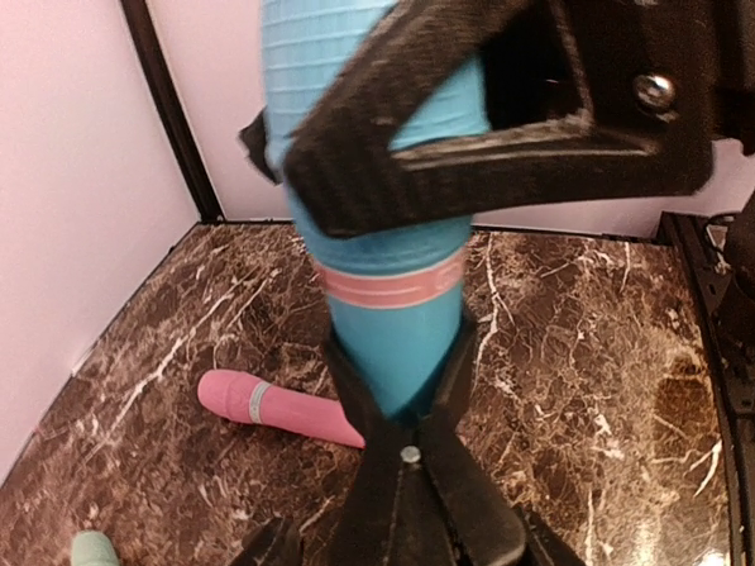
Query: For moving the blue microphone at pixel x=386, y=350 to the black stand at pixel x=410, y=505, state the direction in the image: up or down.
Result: Down.
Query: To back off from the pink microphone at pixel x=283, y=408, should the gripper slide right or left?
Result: Right.
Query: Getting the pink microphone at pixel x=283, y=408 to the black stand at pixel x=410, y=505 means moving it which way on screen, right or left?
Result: Right.
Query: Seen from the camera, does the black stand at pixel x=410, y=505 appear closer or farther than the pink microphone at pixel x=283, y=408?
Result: Closer.
